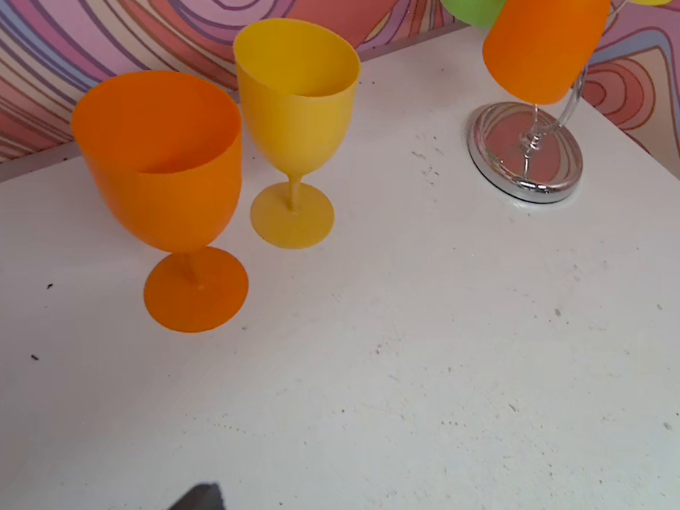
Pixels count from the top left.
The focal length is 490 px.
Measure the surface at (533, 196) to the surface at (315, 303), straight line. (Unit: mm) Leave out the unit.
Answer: 272
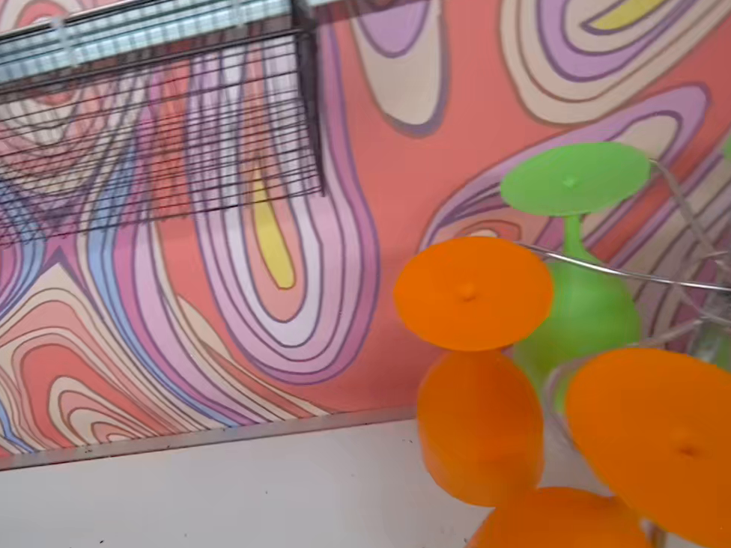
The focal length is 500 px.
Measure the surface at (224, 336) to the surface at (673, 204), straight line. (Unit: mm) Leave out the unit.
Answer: 469
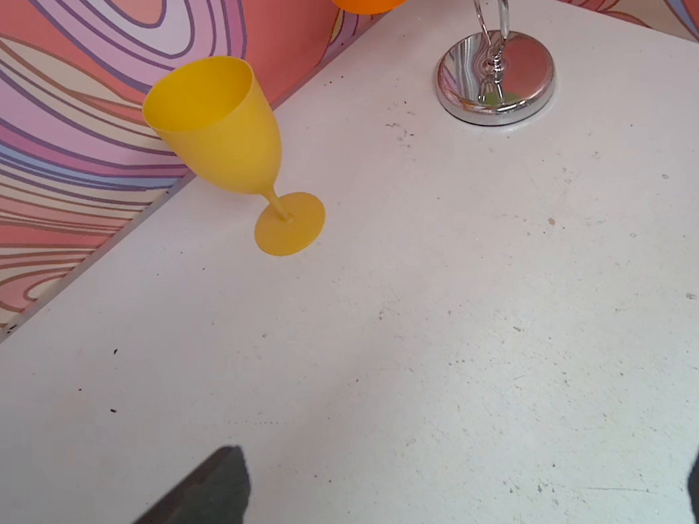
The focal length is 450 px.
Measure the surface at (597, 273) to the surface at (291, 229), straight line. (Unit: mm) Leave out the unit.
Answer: 311
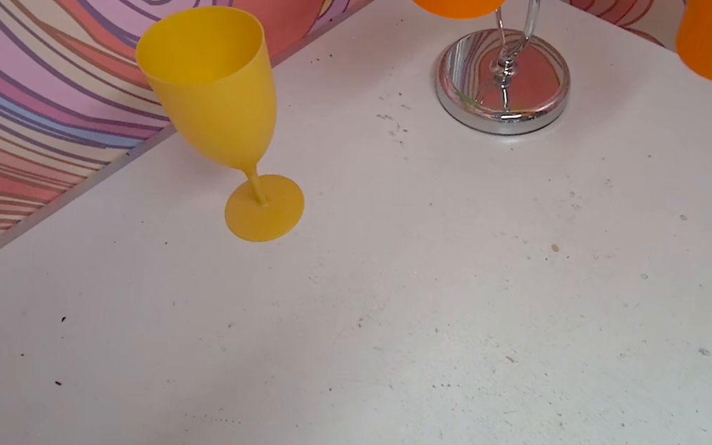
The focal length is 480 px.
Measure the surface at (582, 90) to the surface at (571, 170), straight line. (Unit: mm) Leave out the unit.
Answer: 116
